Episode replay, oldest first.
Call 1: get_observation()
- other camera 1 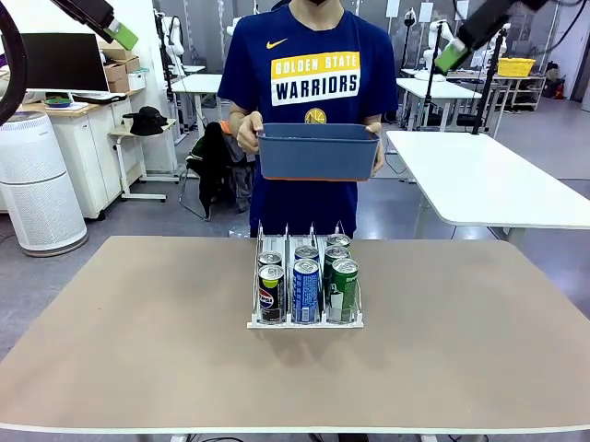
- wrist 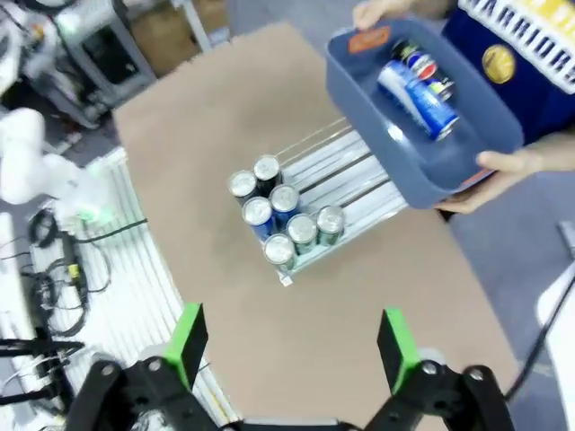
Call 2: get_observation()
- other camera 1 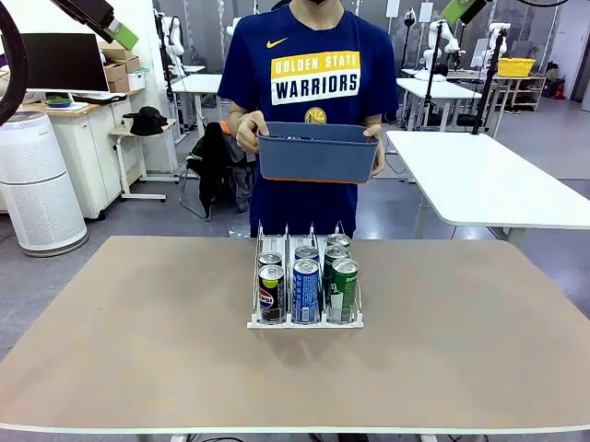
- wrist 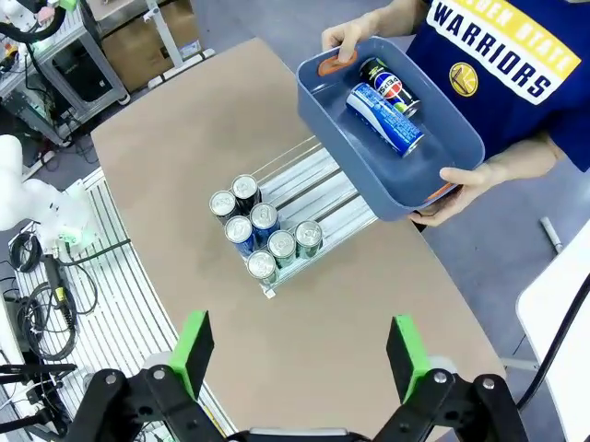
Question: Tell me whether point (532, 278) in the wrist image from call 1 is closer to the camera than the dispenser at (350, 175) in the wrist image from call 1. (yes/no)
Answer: no

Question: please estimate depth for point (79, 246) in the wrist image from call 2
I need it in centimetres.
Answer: 88.5 cm

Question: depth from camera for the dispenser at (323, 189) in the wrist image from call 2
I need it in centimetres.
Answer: 77.2 cm

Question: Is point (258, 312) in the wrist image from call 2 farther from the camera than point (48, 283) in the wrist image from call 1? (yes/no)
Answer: no

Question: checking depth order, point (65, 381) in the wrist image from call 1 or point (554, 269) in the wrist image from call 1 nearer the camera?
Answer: point (65, 381) in the wrist image from call 1

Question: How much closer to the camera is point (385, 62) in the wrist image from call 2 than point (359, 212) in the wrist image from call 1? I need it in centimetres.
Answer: 16.7 cm

